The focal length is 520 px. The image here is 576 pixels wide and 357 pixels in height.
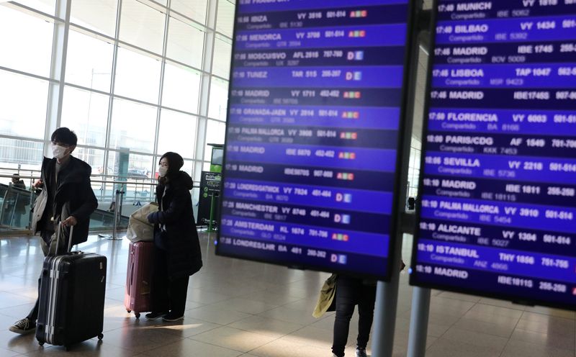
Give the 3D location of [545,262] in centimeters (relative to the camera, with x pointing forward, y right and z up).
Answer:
(167, 82, -27)

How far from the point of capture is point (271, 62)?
2.07m

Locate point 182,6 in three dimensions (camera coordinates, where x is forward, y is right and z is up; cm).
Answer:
(1880, -378, 616)

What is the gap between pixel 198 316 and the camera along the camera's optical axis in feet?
19.9

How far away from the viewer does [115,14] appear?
16094 mm

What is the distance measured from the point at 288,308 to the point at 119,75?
12.3m

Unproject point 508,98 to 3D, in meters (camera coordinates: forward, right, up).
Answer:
(1.72, 0.72, 0.26)

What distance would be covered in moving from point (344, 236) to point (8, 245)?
30.1 ft

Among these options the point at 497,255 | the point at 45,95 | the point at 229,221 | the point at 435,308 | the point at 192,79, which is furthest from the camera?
the point at 192,79

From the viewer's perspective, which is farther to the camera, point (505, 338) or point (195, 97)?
point (195, 97)

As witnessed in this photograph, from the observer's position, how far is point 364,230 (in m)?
1.90

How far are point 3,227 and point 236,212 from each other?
9.95 m

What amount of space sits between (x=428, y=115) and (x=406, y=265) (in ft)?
32.0

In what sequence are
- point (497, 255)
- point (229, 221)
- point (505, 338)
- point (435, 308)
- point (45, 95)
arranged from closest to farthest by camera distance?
1. point (497, 255)
2. point (229, 221)
3. point (505, 338)
4. point (435, 308)
5. point (45, 95)

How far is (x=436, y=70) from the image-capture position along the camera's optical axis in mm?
1827

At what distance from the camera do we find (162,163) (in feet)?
19.0

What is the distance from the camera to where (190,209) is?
592cm

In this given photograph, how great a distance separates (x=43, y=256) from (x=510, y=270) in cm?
829

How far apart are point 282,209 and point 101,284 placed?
138 inches

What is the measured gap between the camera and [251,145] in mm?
2098

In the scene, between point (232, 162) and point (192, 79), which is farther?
point (192, 79)

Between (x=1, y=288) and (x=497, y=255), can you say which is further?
(x=1, y=288)

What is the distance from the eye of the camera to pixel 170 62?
60.3 feet
